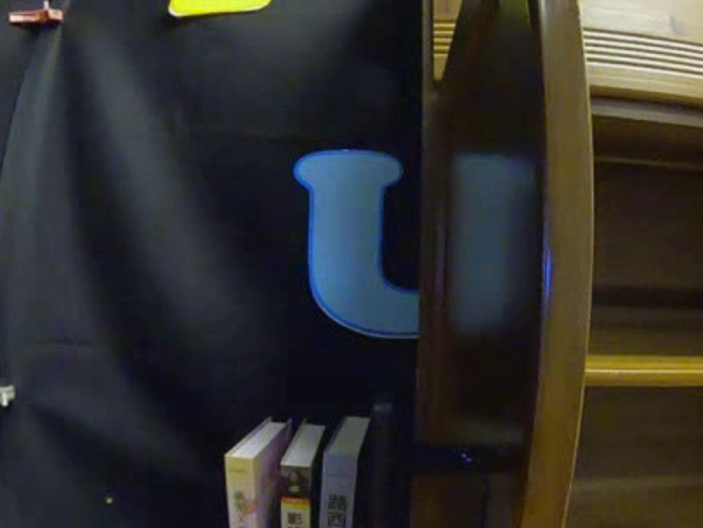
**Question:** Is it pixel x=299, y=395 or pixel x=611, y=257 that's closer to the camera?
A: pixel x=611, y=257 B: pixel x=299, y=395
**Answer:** A: pixel x=611, y=257

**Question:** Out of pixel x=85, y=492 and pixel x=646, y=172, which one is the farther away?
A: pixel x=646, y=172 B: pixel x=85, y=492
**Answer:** B: pixel x=85, y=492

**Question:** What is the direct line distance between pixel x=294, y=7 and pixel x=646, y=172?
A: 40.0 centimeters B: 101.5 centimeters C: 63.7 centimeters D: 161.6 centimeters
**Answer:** C: 63.7 centimeters

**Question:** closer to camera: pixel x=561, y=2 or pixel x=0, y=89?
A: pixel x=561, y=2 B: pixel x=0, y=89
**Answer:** A: pixel x=561, y=2

